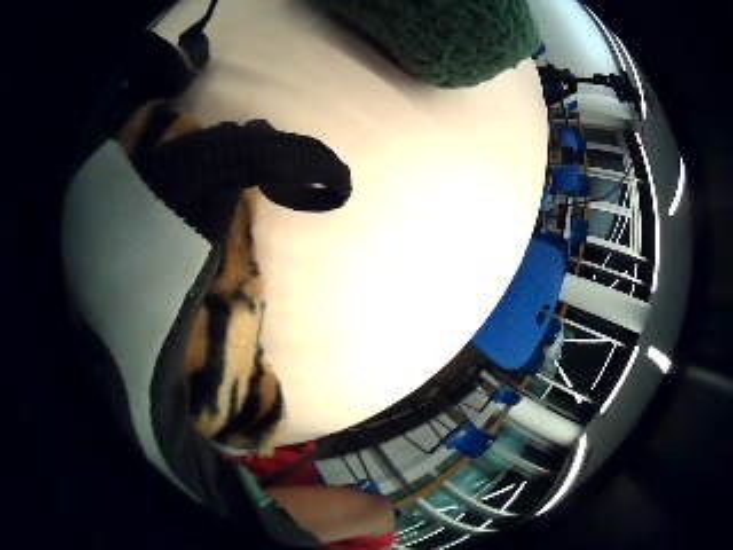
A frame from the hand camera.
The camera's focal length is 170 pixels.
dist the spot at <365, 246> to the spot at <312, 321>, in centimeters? 4.9 cm.
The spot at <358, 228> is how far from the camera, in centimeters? 8.4 cm.
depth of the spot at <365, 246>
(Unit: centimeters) 8.7 cm.
